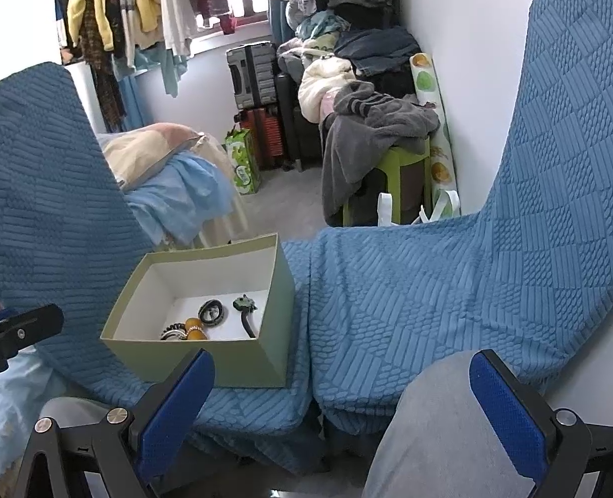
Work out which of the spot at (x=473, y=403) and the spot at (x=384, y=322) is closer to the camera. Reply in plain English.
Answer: The spot at (x=473, y=403).
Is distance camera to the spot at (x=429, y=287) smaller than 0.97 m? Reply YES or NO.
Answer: YES
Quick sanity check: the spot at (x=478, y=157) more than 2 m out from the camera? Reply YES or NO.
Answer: NO
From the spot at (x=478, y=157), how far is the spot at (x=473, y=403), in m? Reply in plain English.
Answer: Around 0.794 m, point to point.
